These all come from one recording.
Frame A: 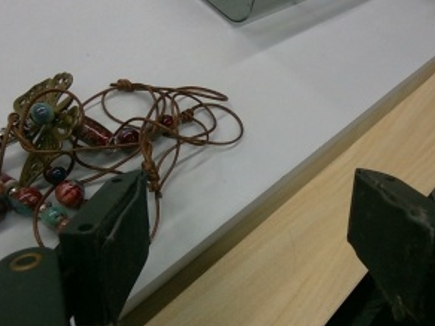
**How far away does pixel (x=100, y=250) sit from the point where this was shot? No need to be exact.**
About 6 cm

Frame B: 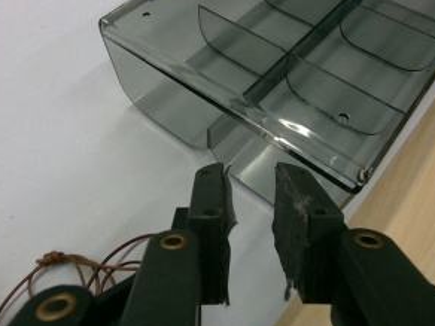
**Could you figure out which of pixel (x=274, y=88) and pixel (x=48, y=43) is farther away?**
Pixel (x=48, y=43)

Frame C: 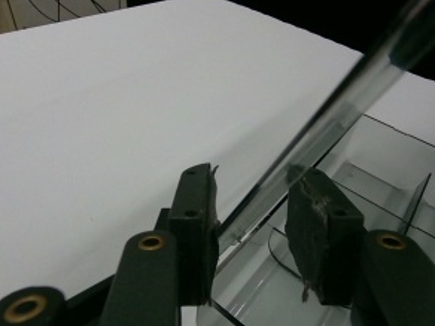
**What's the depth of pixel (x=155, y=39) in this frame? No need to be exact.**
About 42 cm

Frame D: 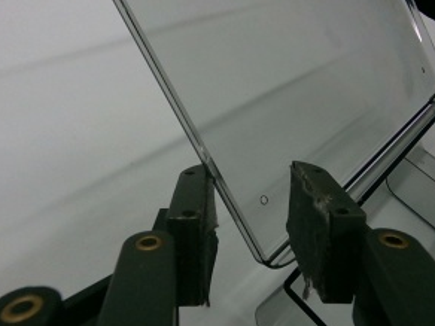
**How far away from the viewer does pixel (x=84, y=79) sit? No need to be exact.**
About 20 cm

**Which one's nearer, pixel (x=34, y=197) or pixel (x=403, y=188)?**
Pixel (x=34, y=197)

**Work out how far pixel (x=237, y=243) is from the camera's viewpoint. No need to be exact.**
About 15 cm

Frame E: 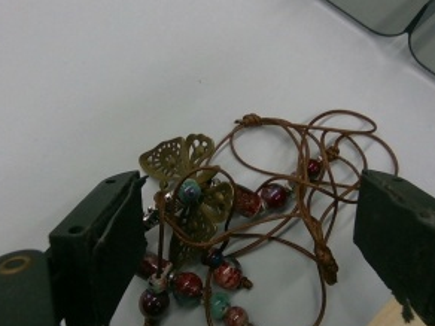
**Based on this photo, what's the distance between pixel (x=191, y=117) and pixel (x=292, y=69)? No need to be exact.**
About 5 cm

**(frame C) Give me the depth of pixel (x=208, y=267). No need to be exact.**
About 8 cm

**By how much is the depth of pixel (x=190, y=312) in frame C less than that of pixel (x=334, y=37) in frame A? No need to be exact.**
6 cm

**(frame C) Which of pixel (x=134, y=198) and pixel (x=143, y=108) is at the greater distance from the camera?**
Pixel (x=143, y=108)

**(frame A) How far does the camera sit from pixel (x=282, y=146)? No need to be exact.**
About 16 cm

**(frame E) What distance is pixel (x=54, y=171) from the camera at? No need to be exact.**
About 13 cm

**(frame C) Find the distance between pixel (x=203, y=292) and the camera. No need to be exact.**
About 8 cm

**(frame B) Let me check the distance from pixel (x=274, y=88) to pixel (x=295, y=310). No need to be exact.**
About 11 cm

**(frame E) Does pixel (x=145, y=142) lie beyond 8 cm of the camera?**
Yes

